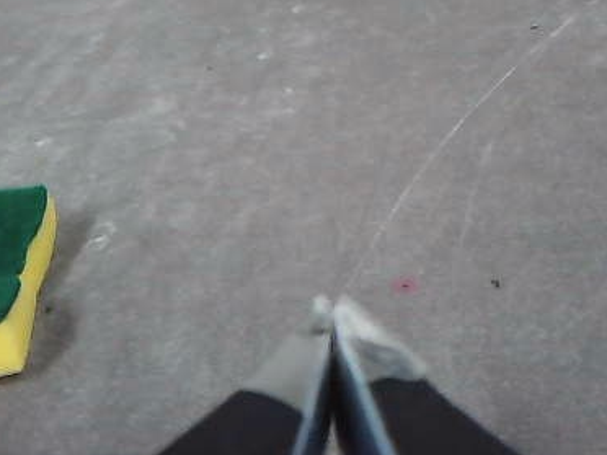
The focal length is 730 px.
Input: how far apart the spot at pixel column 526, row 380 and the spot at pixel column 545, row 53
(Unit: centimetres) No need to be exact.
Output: Approximately 26 cm
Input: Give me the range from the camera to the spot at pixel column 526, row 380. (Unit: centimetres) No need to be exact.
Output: Approximately 26 cm
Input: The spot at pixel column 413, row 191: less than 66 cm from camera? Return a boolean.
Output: True
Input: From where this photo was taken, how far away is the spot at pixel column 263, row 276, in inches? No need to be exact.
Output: Approximately 13 in
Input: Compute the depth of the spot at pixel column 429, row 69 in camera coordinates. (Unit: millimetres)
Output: Approximately 459 mm
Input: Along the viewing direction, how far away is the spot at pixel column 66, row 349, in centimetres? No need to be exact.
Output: Approximately 32 cm
